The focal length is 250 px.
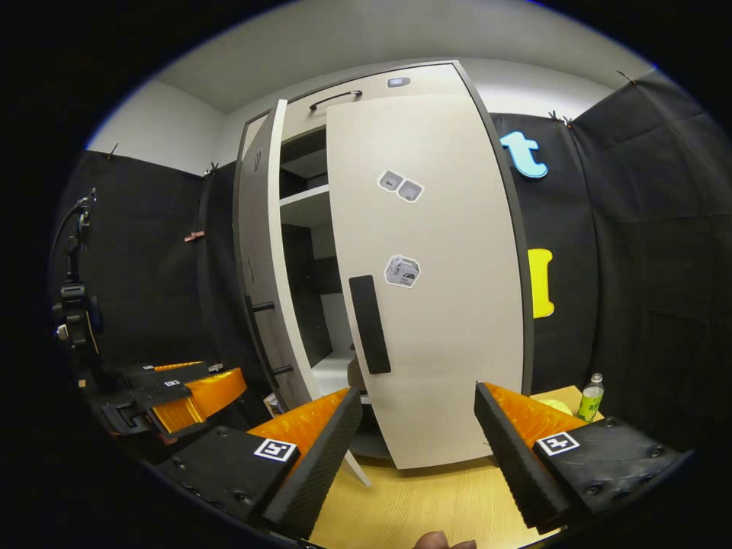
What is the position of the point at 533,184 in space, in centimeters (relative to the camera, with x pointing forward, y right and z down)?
(79.5, 68.8, -45.2)

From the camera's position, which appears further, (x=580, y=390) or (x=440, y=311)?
(x=580, y=390)

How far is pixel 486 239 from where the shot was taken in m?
0.313

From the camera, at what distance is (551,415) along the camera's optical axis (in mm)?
69

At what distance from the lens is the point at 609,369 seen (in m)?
0.579

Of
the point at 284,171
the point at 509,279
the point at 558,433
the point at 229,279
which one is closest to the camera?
the point at 558,433

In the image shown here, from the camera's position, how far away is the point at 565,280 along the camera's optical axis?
769 mm

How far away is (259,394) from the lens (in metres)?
1.050

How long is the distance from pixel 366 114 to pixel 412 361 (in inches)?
18.41

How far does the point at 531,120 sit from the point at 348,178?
117.5cm

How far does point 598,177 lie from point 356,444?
141.7cm

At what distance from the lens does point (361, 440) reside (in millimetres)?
475

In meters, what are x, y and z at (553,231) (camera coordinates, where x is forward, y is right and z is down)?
(0.778, 0.764, -0.214)

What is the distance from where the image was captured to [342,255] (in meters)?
0.354

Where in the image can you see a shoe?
[354,374]

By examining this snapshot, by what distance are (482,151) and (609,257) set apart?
88.9 centimetres

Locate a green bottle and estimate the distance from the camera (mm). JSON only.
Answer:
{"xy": [592, 395], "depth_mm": 349}

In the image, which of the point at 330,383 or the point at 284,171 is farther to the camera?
the point at 284,171

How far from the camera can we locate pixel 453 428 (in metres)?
0.336
